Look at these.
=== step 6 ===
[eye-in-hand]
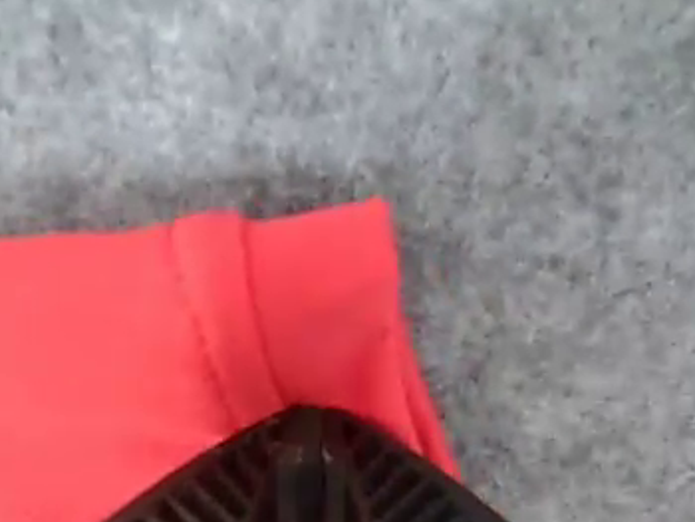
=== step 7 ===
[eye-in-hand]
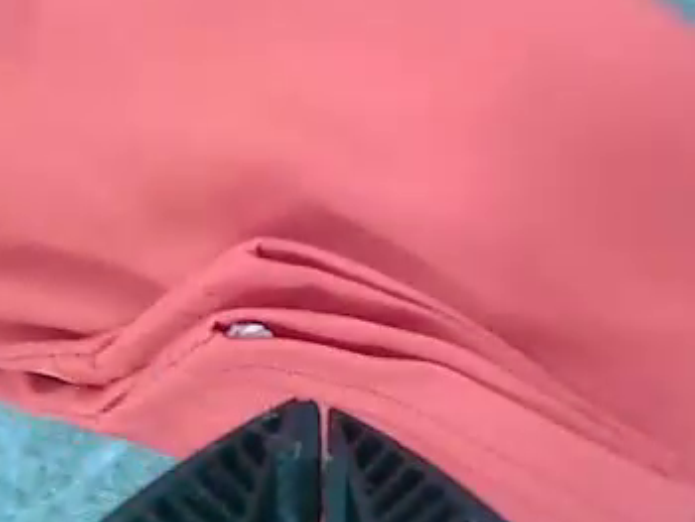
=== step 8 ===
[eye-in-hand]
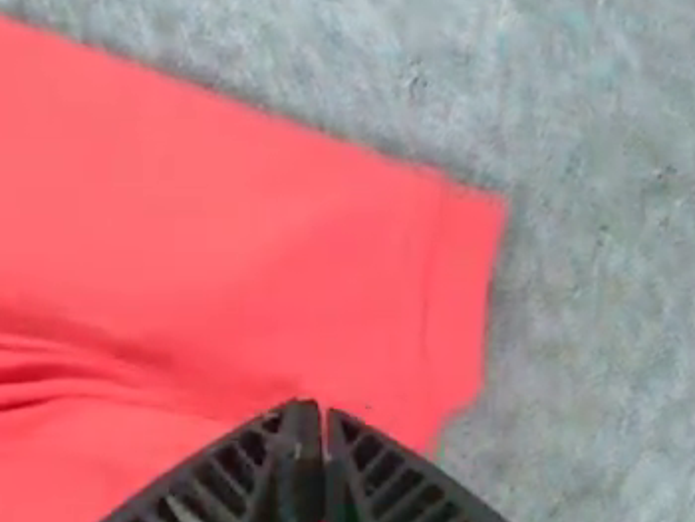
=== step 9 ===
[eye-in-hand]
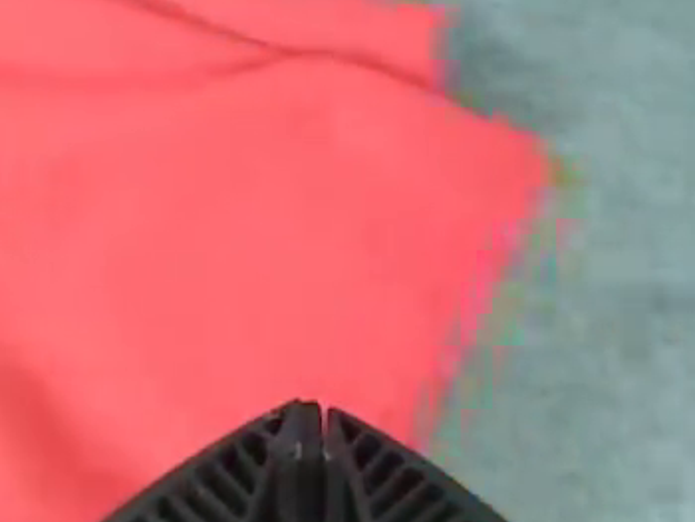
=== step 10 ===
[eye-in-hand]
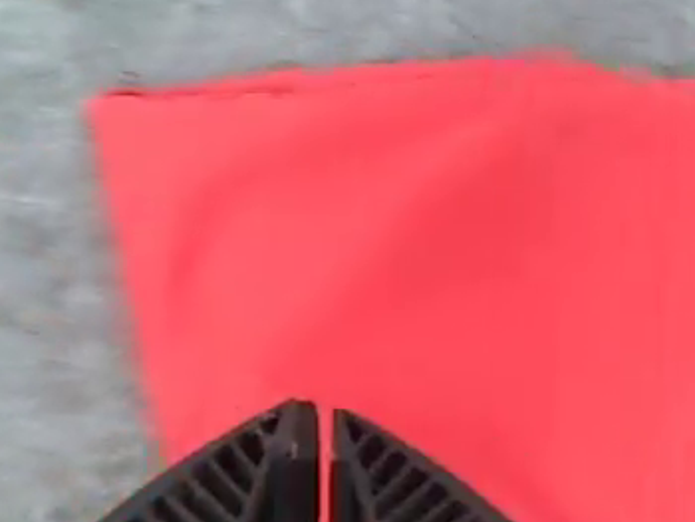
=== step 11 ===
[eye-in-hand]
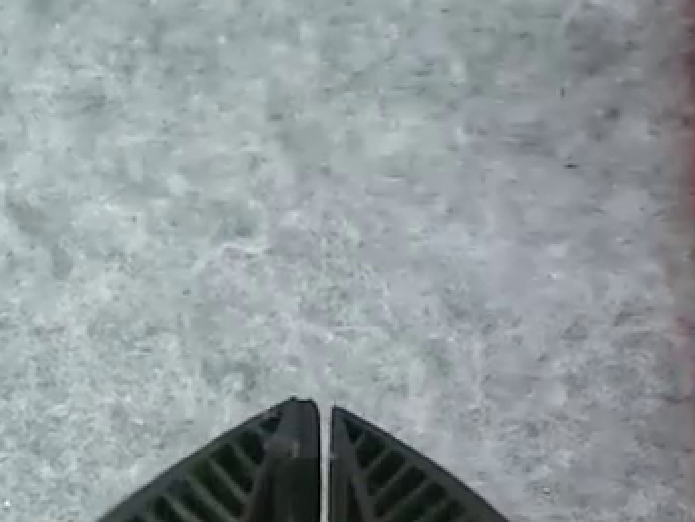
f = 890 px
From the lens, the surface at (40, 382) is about 219 millimeters away.
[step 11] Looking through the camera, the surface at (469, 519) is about 104 millimeters away.
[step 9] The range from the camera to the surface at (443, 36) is 225 millimeters.
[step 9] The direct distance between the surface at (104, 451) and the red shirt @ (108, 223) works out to 62 millimeters.
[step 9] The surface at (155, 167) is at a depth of 230 millimeters.
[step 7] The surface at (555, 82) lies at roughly 177 millimeters from the camera.
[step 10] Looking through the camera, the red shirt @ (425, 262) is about 241 millimeters away.
